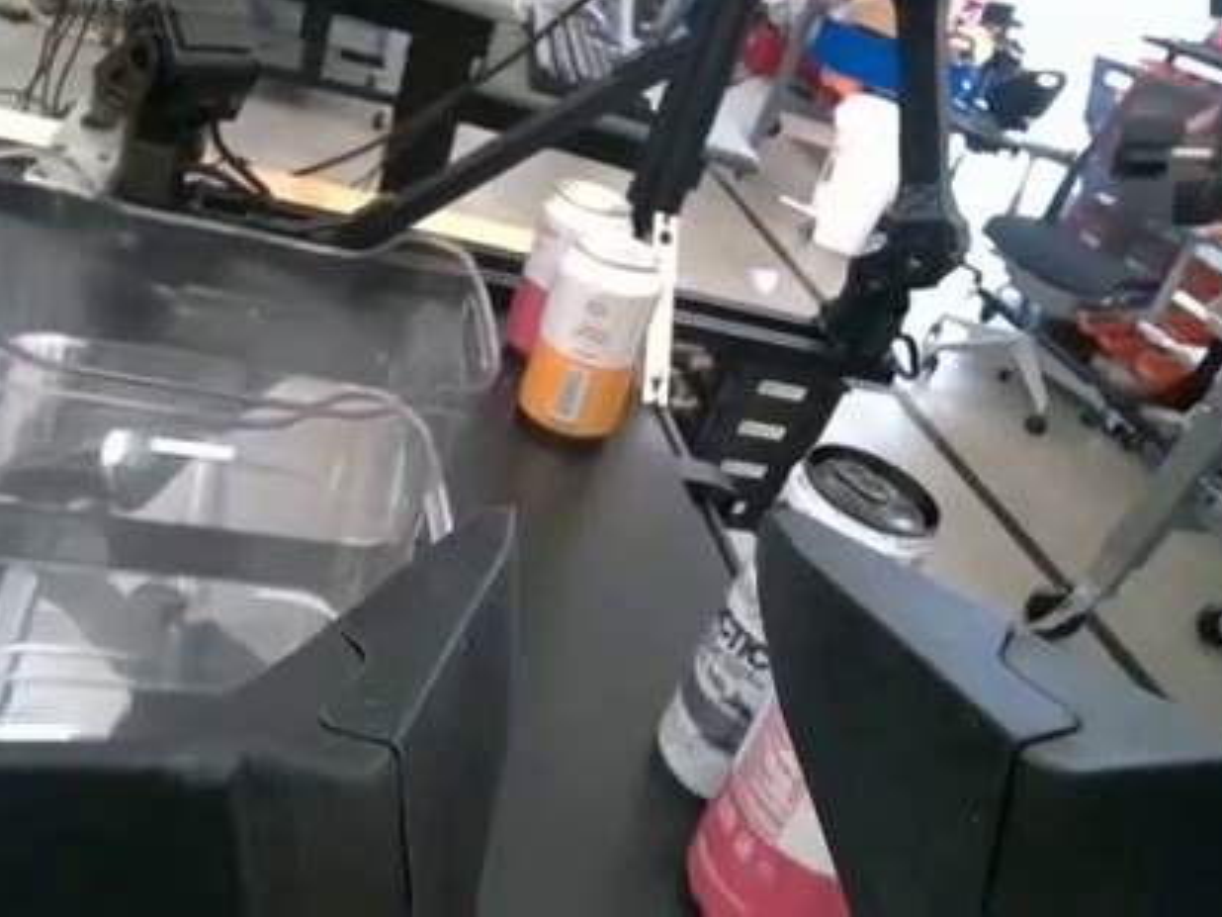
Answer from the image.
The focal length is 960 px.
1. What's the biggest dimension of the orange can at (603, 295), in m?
Roughly 0.148 m.
